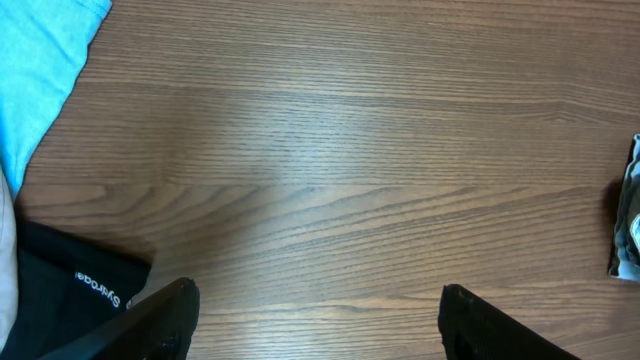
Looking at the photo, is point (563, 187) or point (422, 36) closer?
point (422, 36)

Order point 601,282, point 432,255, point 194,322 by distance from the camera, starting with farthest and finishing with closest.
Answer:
point 601,282 > point 432,255 > point 194,322

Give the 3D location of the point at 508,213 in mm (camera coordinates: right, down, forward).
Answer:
(220, 39, 380)

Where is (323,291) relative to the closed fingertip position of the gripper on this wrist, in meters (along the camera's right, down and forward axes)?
(0.003, 0.081, 0.240)

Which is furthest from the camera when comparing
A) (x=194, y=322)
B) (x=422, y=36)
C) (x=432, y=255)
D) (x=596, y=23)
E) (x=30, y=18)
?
(x=596, y=23)

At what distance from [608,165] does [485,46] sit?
0.231 meters

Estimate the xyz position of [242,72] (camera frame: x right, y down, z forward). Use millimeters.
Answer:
(-73, -100, 300)

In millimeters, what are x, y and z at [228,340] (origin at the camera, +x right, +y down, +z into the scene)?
(-91, 157, 317)

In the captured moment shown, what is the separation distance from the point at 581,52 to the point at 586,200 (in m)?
0.181

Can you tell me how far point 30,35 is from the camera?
10.03 inches

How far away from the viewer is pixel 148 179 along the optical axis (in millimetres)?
289

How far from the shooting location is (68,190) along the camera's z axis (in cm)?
27.5

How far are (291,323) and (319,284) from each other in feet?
0.159

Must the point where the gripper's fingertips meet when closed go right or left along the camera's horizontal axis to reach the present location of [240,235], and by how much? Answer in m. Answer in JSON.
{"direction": "left", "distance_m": 0.077}

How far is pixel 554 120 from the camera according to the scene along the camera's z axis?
38.4 cm

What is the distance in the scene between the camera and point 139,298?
295 millimetres

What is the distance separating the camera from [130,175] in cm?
28.5

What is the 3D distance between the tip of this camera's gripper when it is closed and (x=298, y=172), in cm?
22.9

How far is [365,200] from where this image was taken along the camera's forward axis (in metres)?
0.337

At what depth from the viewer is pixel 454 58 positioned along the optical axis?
0.347m

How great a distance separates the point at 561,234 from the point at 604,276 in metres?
0.096

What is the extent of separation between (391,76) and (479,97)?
10.8 centimetres

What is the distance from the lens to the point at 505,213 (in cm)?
37.9

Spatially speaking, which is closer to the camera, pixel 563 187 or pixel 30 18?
pixel 30 18

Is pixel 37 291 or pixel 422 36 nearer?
pixel 37 291

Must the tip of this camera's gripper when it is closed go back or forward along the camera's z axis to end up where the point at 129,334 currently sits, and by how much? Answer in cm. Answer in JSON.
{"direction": "back", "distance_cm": 3.3}

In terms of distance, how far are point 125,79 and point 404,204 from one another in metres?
0.290
